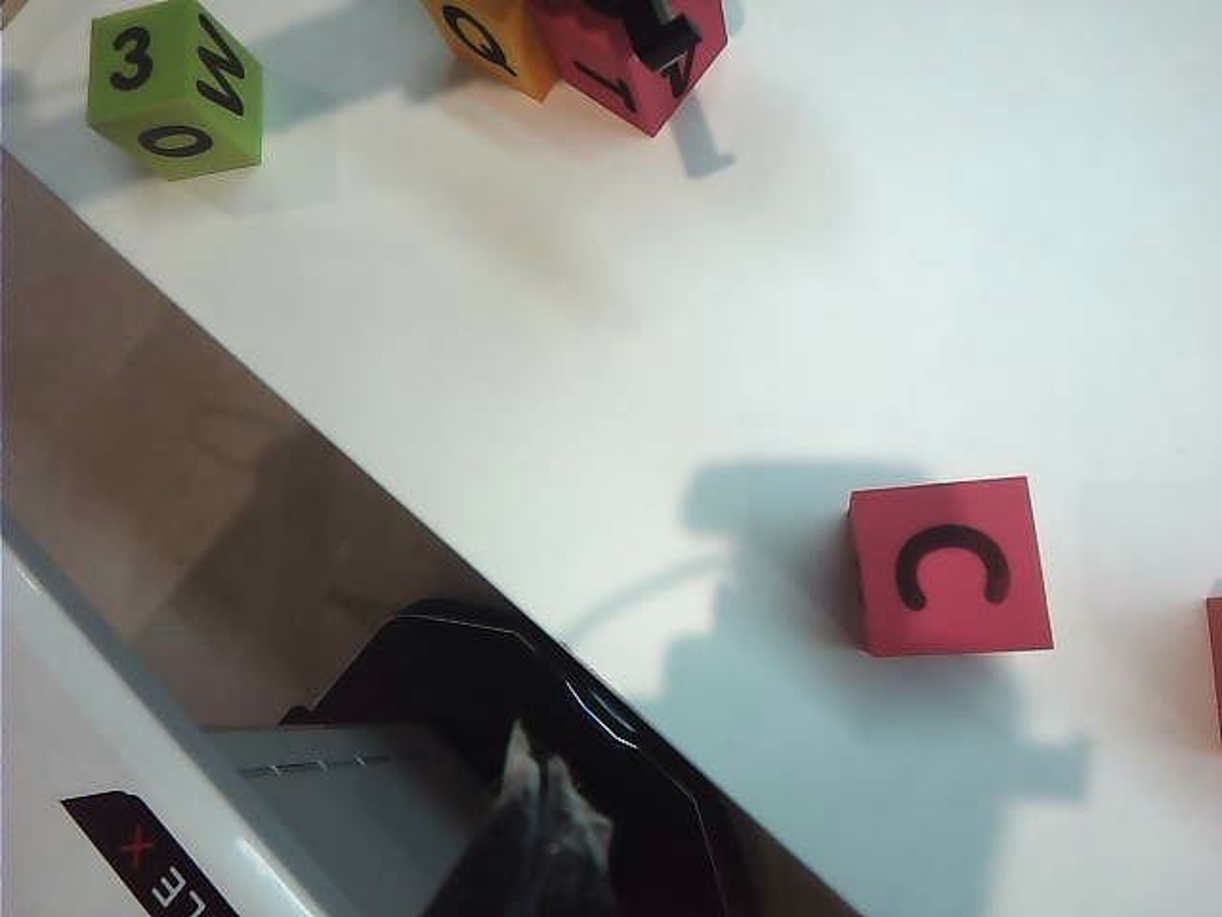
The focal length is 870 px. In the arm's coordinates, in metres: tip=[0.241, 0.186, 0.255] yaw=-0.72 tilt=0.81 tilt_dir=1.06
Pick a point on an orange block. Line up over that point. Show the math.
Orange block: at (489, 33)
Going straight down, the gripper lands at: (734, 705)
Offset right in the image ~ -0.089 m
Offset up in the image ~ 0.252 m
Image right, in the arm's axes = (cos(yaw), sin(yaw)) = (cos(-0.72), sin(-0.72)) = (0.752, -0.659)
Image up, in the arm's axes = (-sin(yaw), cos(yaw)) = (0.659, 0.752)
Move = offset right * image right + offset up * image up = -0.089 * (0.752, -0.659) + 0.252 * (0.659, 0.752) = (0.099, 0.248) m
Target = tip + move = (0.241, 0.186) + (0.099, 0.248) = (0.340, 0.434) m
Distance to move = sqrt(0.099**2 + 0.248**2) = 0.267 m
Already lined up (within 0.02 m)? 0.267 >= 0.02, so no
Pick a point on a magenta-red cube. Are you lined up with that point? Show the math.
Magenta-red cube: at (948, 553)
Going straight down, the gripper lands at: (734, 705)
Offset right in the image ~ 0.068 m
Offset up in the image ~ 0.048 m
Image right, in the arm's axes = (cos(yaw), sin(yaw)) = (cos(-0.72), sin(-0.72)) = (0.752, -0.659)
Image up, in the arm's axes = (-sin(yaw), cos(yaw)) = (0.659, 0.752)
Move = offset right * image right + offset up * image up = 0.068 * (0.752, -0.659) + 0.048 * (0.659, 0.752) = (0.083, -0.009) m
Target = tip + move = (0.241, 0.186) + (0.083, -0.009) = (0.324, 0.177) m
Distance to move = sqrt(0.083**2 + (-0.009)**2) = 0.083 m
Lined up (within 0.02 m)? 0.083 >= 0.02, so no
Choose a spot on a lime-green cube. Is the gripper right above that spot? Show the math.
Lime-green cube: at (176, 85)
Going straight down, the gripper lands at: (734, 705)
Offset right in the image ~ -0.221 m
Offset up in the image ~ 0.240 m
Image right, in the arm's axes = (cos(yaw), sin(yaw)) = (cos(-0.72), sin(-0.72)) = (0.752, -0.659)
Image up, in the arm's axes = (-sin(yaw), cos(yaw)) = (0.659, 0.752)
Move = offset right * image right + offset up * image up = -0.221 * (0.752, -0.659) + 0.240 * (0.659, 0.752) = (-0.008, 0.326) m
Target = tip + move = (0.241, 0.186) + (-0.008, 0.326) = (0.233, 0.512) m
Distance to move = sqrt((-0.008)**2 + 0.326**2) = 0.326 m
Lined up (within 0.02 m)? 0.326 >= 0.02, so no
